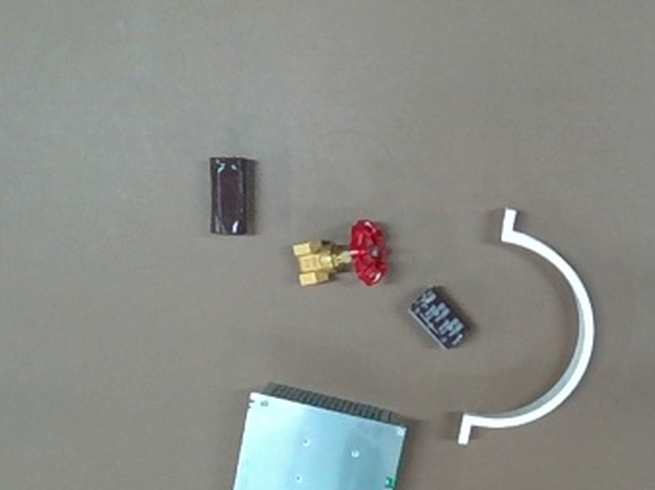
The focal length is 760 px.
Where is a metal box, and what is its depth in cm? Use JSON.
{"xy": [317, 459], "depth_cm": 62.2}
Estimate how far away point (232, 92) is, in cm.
61.1
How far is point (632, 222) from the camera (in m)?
0.619
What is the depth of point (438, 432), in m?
0.655
